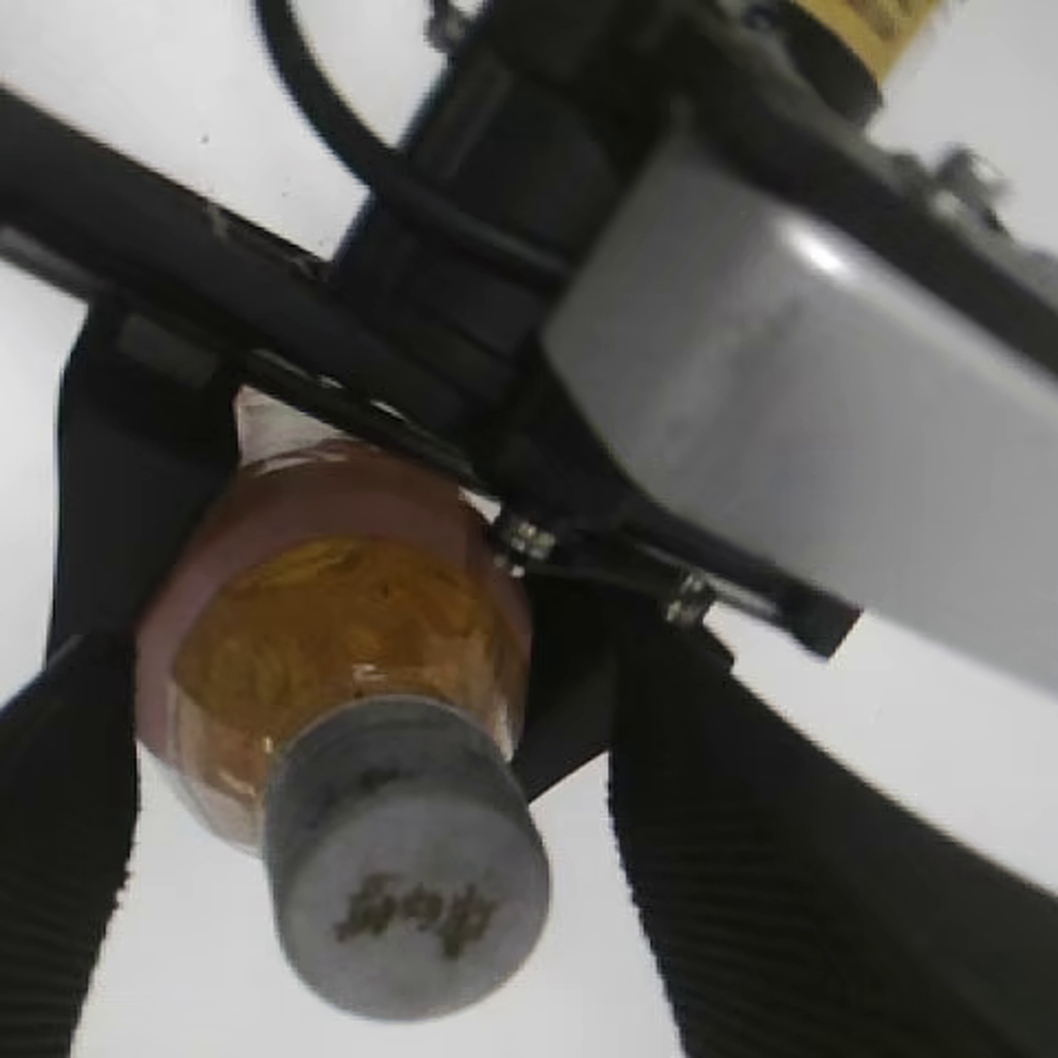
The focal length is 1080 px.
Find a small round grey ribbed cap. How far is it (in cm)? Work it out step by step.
Location: (404, 854)
Opposite edges: (340, 711), (456, 1009)
Size in the image = √((456 − 340)² + (1009 − 711)²) = 320 px
Real size ≈ 3.1 cm
Depth = focal length × real size / size in the image = 1080 × 3.1 / 320 = 10.5 cm
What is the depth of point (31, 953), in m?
0.087
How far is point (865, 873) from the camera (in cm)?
7.4
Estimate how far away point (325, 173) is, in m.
0.302
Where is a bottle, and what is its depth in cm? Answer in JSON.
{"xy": [336, 633], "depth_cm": 13.3}
